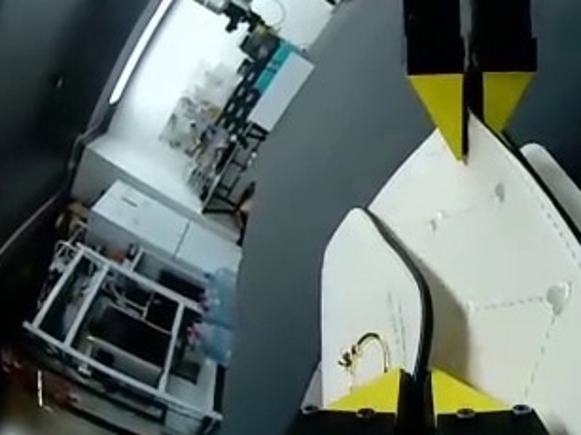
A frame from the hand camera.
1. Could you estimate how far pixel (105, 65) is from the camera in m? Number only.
5.14
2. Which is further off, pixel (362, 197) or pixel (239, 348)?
pixel (239, 348)
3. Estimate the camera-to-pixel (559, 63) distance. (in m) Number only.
0.19
